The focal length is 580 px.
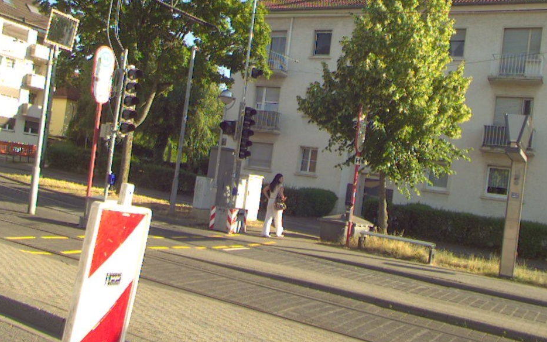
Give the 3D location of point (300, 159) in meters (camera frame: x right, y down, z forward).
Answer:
(1.36, -0.55, 29.54)

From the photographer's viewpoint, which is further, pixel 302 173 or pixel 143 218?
pixel 302 173

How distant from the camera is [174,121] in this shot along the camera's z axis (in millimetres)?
38841

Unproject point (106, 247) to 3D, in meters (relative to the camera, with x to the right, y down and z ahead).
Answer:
(-2.88, 1.27, 9.91)

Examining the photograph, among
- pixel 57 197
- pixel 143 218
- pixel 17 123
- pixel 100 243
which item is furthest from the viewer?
pixel 17 123

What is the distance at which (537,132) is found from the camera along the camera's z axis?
24388 mm

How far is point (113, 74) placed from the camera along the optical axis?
12.3 meters

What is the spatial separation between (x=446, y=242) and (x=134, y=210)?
11.7 meters

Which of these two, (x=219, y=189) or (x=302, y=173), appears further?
(x=302, y=173)

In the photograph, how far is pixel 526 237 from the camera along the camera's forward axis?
2036cm

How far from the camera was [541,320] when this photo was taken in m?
9.45

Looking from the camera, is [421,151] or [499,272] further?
[421,151]

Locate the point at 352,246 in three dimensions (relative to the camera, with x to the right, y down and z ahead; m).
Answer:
(2.03, 1.88, 15.05)

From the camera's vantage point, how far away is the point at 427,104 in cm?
1561

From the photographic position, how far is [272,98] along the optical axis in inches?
1204

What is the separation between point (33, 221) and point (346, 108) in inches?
308

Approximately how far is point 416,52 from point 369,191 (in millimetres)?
15269

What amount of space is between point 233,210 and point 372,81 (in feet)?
15.6

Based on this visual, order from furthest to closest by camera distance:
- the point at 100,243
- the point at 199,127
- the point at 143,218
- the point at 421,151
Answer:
the point at 199,127
the point at 143,218
the point at 421,151
the point at 100,243

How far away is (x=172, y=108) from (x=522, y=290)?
30803 millimetres

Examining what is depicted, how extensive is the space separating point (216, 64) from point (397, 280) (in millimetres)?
11737

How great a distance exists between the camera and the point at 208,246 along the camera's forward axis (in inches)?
482

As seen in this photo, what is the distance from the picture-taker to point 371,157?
15.5 meters
